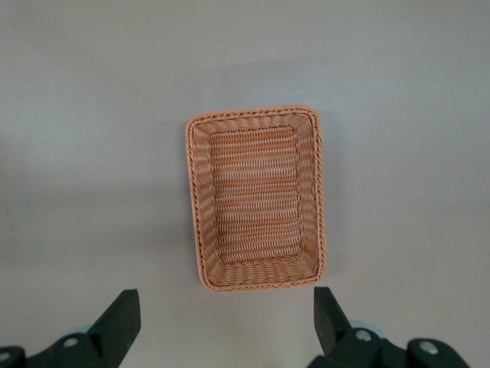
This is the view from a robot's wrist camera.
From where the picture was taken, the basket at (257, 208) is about 60.6 cm away.
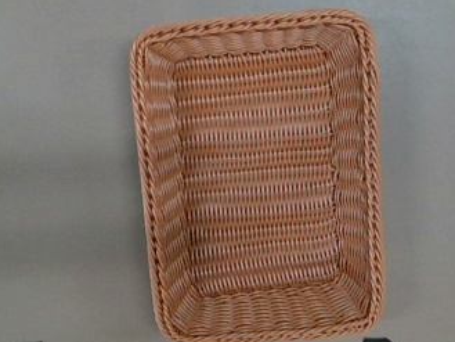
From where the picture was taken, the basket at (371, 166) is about 53.3 cm away.
